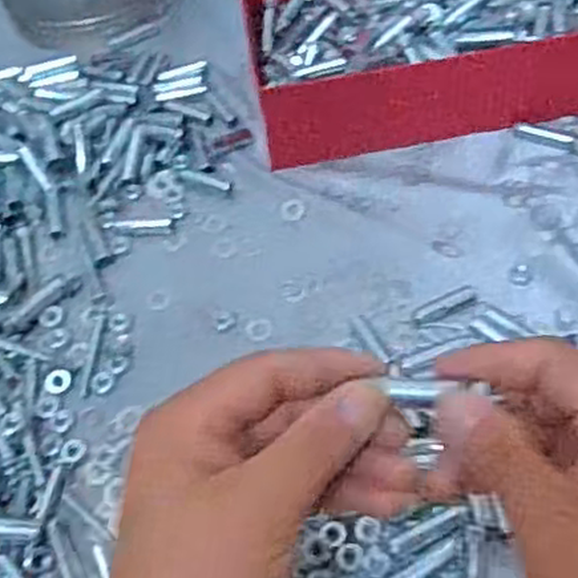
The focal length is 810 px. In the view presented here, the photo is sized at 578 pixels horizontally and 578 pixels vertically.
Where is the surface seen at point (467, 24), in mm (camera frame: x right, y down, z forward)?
(128, -190, 556)

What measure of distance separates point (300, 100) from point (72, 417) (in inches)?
9.32

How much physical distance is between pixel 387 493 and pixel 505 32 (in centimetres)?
35.6

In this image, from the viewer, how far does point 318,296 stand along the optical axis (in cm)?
51.3

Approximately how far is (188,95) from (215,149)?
7.2 cm

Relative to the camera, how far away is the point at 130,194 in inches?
22.60

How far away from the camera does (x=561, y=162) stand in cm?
54.3

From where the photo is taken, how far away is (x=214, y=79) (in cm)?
63.6

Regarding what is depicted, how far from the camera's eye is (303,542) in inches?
16.64

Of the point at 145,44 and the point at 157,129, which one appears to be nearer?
the point at 157,129

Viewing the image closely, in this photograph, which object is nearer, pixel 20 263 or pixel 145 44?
pixel 20 263

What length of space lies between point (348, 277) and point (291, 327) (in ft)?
0.164

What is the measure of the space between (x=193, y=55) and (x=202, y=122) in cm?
9.0

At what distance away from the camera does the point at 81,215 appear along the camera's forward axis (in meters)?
0.569

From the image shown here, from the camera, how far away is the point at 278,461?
0.964ft

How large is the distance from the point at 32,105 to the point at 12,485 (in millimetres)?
287

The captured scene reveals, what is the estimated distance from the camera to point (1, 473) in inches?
18.27

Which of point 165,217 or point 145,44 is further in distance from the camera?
point 145,44

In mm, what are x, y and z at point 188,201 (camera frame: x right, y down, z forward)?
(-69, -62, 567)

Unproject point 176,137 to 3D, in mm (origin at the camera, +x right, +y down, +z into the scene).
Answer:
(-81, -111, 586)

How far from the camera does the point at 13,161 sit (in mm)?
583
